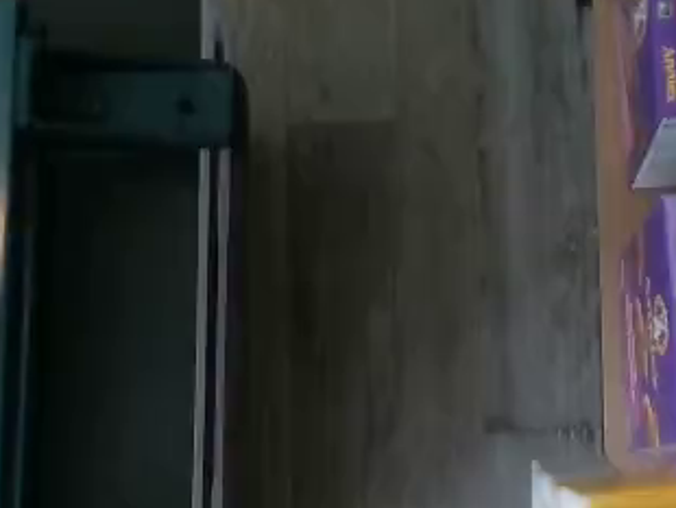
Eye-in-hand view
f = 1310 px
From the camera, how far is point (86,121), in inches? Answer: 26.4 in
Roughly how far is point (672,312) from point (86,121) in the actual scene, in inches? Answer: 12.8 in
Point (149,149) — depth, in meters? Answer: 0.675 m
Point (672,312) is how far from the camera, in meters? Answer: 0.707 m
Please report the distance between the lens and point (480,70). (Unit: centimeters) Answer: 103.0 cm
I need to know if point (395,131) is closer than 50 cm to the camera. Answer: No
